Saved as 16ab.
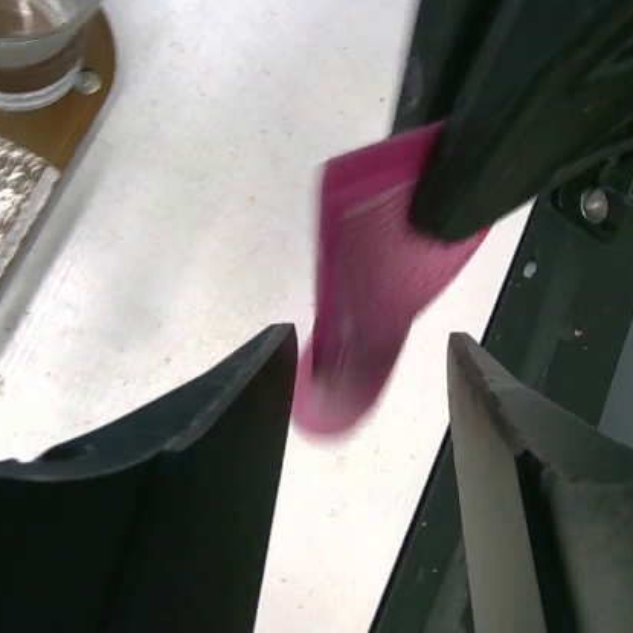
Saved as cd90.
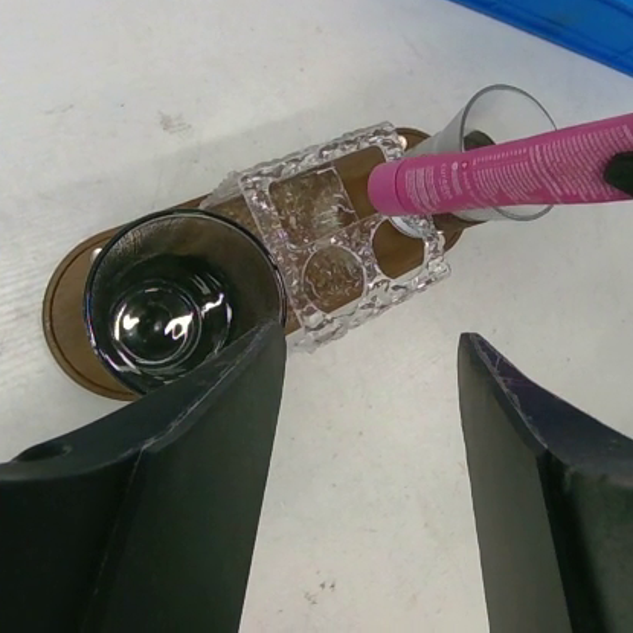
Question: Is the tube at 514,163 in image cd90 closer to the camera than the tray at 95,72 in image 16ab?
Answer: Yes.

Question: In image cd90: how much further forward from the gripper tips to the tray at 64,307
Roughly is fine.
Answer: 10cm.

